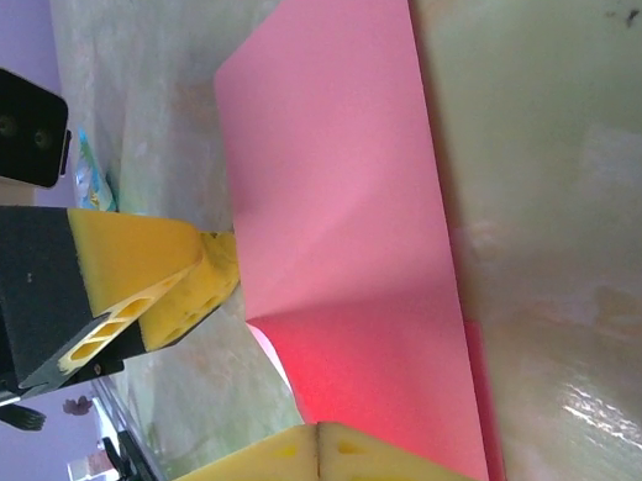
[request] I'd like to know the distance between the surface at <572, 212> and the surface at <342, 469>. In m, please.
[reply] Roughly 0.064 meters.
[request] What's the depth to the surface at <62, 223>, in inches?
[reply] Roughly 5.7 inches.
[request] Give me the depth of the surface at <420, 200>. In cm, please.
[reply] Roughly 11.9 centimeters.
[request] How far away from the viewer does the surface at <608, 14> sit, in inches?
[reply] Roughly 3.3 inches.
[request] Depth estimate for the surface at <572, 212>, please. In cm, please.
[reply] Roughly 9.3 centimeters.
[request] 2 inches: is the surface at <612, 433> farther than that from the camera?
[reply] Yes.
